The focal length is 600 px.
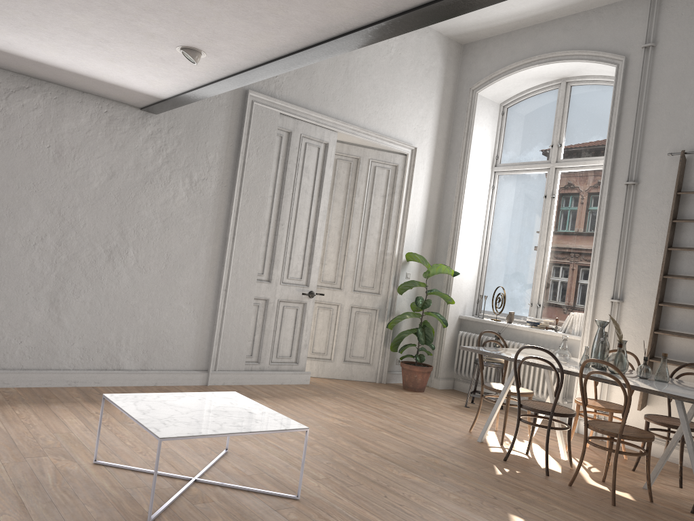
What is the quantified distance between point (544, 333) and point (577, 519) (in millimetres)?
3310

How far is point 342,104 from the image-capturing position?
6695 mm

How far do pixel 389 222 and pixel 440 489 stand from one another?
4.07m

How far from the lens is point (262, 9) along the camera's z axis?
290cm

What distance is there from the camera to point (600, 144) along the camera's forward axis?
6739 millimetres

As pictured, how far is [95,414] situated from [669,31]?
20.1 ft

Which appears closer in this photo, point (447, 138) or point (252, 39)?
point (252, 39)

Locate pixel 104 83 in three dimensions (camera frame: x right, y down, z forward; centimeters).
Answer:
(-186, -140, 462)

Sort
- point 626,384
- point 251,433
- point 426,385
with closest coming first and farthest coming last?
point 251,433 → point 626,384 → point 426,385

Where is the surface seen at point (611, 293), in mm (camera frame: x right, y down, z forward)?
(2608, 273, 5922)

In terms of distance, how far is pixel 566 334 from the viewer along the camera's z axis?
6473 mm

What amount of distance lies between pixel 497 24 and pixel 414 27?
4880mm

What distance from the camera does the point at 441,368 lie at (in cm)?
750

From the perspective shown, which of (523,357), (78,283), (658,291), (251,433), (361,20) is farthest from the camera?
(658,291)

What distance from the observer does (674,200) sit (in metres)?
5.47

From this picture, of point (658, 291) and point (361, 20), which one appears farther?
point (658, 291)

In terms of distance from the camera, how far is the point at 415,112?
7.40 m

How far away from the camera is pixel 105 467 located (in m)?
3.37

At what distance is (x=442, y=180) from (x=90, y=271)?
14.7ft

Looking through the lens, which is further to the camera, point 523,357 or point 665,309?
point 665,309

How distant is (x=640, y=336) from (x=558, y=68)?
125 inches

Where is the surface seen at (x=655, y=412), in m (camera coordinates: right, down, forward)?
(2.81, 1.34, 5.48)

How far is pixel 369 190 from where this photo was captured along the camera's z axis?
7274 millimetres
